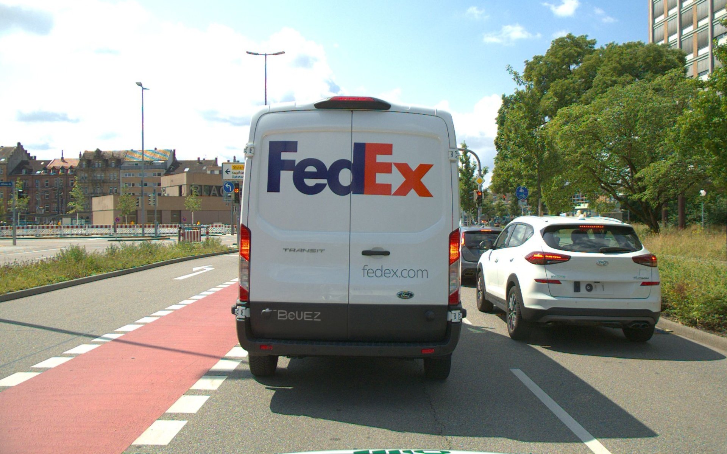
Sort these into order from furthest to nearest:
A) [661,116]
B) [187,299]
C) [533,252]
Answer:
1. [661,116]
2. [187,299]
3. [533,252]

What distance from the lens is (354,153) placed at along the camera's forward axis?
205 inches

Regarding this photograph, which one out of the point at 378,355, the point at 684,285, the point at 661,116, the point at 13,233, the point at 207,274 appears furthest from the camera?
the point at 13,233

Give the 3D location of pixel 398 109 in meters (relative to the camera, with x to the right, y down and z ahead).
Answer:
(0.25, -0.94, 5.26)

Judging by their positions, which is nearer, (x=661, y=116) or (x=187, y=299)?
(x=187, y=299)

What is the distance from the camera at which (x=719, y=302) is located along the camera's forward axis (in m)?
8.79

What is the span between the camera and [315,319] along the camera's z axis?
508 cm

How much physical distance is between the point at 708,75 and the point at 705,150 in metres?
2.74

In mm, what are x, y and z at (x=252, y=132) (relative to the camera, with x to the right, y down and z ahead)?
(-981, -729, 5145)

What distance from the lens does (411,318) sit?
16.8 feet

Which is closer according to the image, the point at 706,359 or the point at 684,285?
the point at 706,359

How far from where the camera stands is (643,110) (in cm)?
2899

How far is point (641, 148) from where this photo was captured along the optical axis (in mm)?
31181

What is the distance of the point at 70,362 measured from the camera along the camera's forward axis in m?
6.56

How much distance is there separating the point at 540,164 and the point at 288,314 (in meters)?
16.0

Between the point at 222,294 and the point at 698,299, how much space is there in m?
8.76

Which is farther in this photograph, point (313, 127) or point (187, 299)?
point (187, 299)

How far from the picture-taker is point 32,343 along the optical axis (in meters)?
7.54

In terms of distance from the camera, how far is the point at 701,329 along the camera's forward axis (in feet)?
28.3

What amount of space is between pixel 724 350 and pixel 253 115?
656 cm

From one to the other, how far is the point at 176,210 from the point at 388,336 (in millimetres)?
77649

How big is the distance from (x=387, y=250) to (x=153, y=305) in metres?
7.20

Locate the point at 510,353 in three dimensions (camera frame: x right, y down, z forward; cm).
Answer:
(172, 152, 744)
